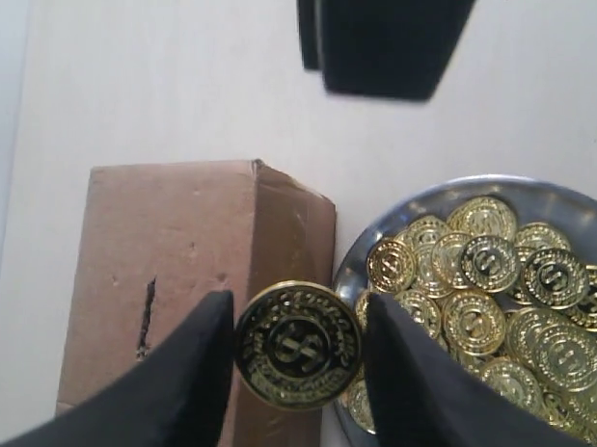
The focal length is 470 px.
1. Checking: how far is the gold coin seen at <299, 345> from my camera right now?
4.4 in
